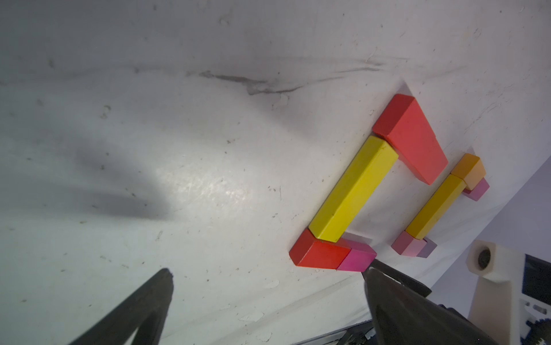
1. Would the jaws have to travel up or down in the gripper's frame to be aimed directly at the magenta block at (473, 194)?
Down.
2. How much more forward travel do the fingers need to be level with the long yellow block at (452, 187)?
Around 14.9 cm.
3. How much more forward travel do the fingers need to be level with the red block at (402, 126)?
Around 7.8 cm.
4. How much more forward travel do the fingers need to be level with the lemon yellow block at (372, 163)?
Around 7.1 cm.
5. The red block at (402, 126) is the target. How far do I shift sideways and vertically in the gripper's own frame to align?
Right: 9.7 cm and up: 5.1 cm.
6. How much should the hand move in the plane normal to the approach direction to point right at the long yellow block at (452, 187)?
Right: 23.2 cm and down: 4.2 cm.
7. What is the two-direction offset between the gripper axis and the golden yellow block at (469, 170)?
Right: 24.6 cm and down: 2.0 cm.
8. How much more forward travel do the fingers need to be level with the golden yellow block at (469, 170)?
Around 15.1 cm.
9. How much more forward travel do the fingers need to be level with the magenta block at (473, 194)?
Around 17.9 cm.
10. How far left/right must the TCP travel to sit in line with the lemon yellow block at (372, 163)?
Right: 7.7 cm.
